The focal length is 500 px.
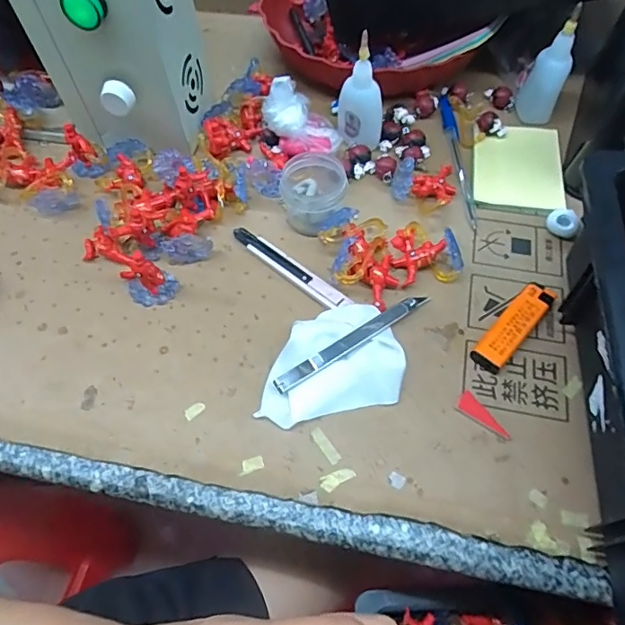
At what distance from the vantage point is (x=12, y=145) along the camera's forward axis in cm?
48.9

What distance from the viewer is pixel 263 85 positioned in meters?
0.507

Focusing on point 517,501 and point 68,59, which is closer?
point 517,501

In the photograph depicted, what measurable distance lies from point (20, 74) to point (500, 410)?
1.784ft

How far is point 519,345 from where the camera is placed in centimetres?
35.6

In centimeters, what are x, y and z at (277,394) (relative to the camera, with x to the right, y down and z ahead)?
(-2.4, 5.6, 34.4)

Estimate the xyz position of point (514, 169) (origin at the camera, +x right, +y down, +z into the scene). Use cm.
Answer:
(18.3, -13.0, 45.6)

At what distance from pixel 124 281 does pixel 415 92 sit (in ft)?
1.108

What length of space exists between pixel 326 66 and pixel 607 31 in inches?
11.13

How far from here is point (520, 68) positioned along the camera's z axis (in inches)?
20.26

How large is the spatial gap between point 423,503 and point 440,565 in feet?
0.123

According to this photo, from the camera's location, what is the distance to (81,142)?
1.448ft

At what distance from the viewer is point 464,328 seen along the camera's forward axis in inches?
14.84

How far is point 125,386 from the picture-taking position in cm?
35.9

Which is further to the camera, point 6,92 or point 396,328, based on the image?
point 6,92

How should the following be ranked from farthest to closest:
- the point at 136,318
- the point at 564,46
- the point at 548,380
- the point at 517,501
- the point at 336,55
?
the point at 336,55
the point at 564,46
the point at 136,318
the point at 548,380
the point at 517,501

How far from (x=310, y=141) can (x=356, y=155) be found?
1.76 inches

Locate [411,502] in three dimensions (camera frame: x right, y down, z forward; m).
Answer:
(0.062, 0.118, 0.312)

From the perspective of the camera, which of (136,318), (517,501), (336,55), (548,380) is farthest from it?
(336,55)

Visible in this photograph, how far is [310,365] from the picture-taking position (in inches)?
13.82

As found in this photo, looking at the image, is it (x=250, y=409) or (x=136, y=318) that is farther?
(x=136, y=318)

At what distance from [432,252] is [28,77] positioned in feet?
1.403

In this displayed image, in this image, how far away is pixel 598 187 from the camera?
32.5 cm
